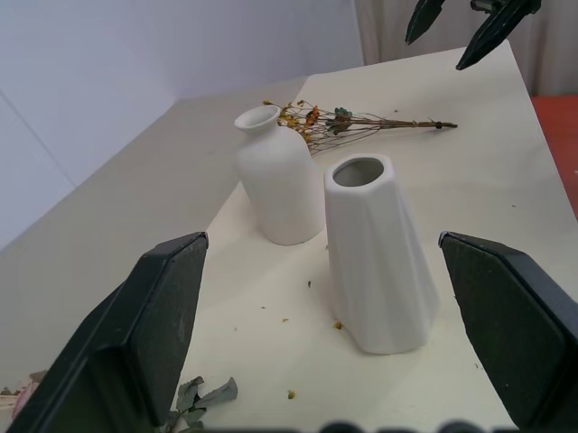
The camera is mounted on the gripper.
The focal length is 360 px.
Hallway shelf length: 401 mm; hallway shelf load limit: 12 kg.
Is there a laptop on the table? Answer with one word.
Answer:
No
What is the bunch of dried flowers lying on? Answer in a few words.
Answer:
On the table
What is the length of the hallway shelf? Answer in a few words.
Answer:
401 mm
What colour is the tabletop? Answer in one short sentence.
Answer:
The tabletop is cream white.
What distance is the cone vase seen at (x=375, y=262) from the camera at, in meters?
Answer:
0.233 m
